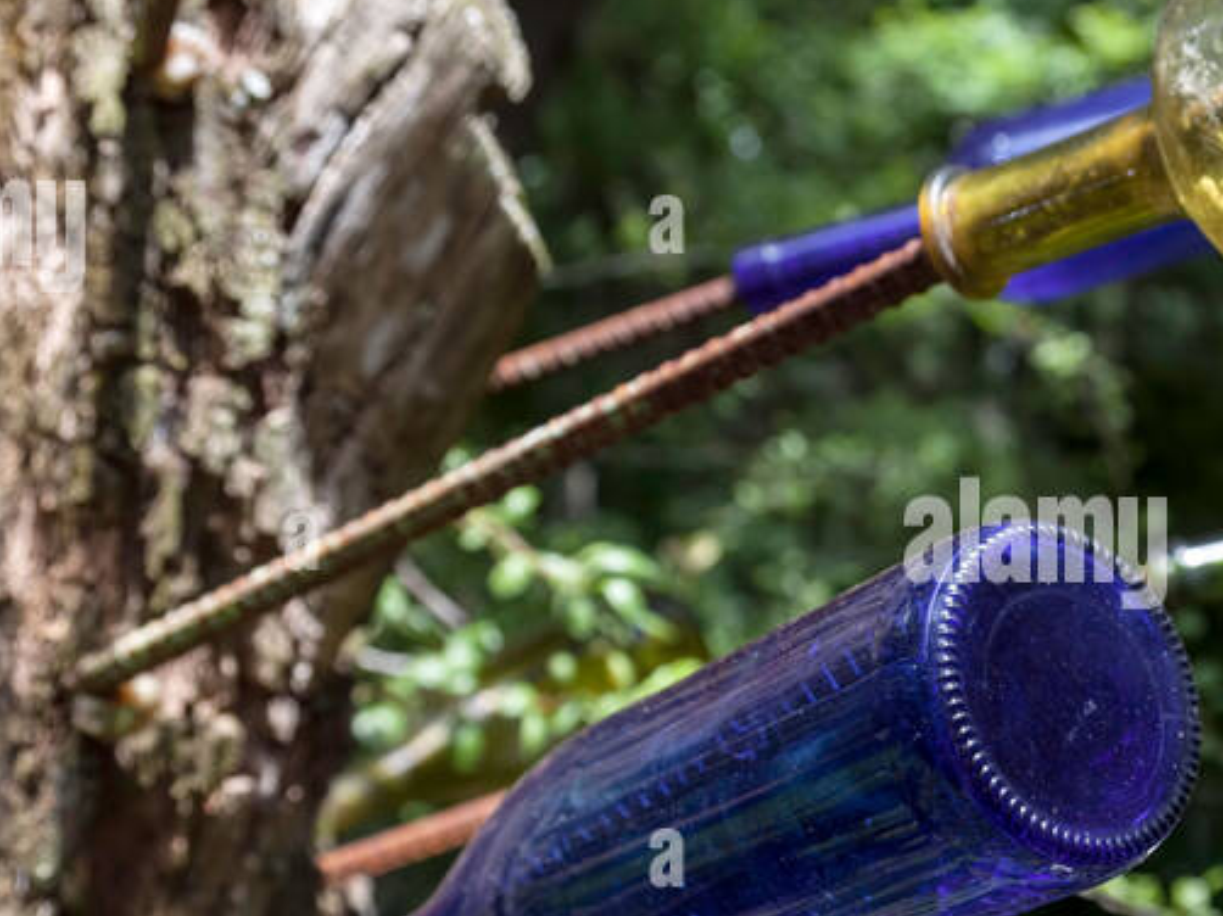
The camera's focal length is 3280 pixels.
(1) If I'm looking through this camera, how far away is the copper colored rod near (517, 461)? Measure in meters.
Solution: 0.716 meters
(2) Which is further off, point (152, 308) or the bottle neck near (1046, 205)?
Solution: Point (152, 308)
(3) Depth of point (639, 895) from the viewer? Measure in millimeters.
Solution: 657 millimeters
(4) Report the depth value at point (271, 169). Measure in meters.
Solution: 0.854 meters
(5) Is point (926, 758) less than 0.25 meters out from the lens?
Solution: No
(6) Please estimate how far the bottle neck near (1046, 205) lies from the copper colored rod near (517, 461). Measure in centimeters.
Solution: 13.0 centimeters
